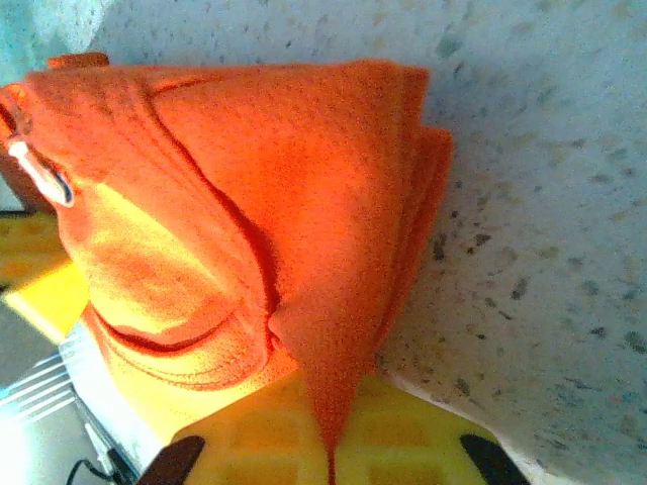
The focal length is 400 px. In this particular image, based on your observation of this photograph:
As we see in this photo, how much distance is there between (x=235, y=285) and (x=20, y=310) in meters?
0.112

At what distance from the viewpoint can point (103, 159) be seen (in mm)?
103

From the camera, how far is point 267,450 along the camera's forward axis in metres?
0.061

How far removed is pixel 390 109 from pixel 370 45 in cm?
1.6

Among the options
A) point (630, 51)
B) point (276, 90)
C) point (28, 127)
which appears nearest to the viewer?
point (630, 51)

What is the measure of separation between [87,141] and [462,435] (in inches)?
4.31

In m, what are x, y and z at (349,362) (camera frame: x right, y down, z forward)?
(0.005, 0.022, 0.075)

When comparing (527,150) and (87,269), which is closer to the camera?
(527,150)

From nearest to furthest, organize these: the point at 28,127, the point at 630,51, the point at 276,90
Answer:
the point at 630,51, the point at 276,90, the point at 28,127

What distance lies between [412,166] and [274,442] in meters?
0.053

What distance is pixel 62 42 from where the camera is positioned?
18.0 cm

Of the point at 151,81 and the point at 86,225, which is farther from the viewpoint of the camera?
the point at 86,225

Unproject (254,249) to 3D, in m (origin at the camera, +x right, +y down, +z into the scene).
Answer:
(-0.016, 0.001, 0.091)

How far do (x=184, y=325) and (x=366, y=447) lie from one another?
0.069m

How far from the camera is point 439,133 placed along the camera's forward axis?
2.70 inches

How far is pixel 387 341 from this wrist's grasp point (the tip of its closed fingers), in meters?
0.019

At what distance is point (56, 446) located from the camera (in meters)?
0.710

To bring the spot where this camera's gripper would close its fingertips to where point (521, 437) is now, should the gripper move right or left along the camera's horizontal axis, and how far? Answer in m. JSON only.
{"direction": "right", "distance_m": 0.038}

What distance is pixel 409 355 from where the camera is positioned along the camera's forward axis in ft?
0.307

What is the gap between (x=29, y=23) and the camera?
0.201 meters

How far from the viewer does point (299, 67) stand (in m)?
0.073

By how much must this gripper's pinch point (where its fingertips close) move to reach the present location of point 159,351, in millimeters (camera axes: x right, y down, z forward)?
(-51, -3, 25)

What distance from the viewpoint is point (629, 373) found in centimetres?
6.2

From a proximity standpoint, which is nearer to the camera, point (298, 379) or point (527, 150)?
point (527, 150)

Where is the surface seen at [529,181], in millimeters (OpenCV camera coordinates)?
(32, -10, 62)

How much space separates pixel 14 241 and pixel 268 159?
15.6 cm

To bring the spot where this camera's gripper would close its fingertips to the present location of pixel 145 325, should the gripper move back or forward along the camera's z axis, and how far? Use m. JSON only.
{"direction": "forward", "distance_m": 0.025}
